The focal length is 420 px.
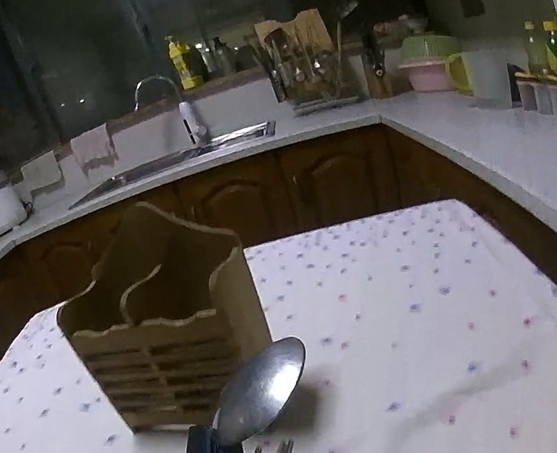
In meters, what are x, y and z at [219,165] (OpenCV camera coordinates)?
(-0.185, -0.203, 1.341)

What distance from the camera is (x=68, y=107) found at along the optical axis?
1.94 m

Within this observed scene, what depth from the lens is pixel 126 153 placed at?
1.86 metres

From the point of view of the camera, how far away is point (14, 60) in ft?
6.04

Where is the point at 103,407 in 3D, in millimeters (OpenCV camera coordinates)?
(-183, 186, 377)

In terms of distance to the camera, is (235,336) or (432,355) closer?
(235,336)

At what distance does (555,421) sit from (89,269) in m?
1.54

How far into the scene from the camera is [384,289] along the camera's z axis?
44.5 cm

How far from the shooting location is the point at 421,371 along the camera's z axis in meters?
0.32

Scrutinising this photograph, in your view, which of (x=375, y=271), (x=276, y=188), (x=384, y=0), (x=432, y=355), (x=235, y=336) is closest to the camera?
(x=235, y=336)

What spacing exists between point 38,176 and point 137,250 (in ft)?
6.27

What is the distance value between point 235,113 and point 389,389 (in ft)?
5.37

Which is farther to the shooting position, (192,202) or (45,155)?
(45,155)

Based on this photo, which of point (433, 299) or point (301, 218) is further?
point (301, 218)

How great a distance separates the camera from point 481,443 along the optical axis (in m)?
0.23

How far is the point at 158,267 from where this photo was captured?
0.32m

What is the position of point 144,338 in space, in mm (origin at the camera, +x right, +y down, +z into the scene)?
(-97, 80, 281)

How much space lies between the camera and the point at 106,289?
0.34 metres

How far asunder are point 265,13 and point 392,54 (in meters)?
0.62

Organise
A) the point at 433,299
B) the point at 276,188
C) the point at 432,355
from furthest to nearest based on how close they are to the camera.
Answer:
1. the point at 276,188
2. the point at 433,299
3. the point at 432,355

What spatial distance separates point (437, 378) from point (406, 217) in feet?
1.11

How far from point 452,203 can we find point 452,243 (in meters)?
0.13

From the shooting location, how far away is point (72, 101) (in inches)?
76.24
